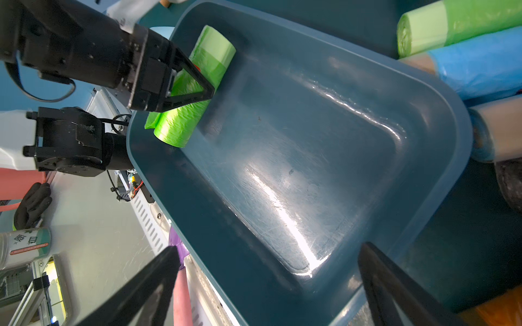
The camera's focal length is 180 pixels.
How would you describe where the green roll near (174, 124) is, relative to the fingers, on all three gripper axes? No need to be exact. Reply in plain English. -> It's 114mm to the left, 18mm up and 161mm forward.
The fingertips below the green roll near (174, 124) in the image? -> Yes.
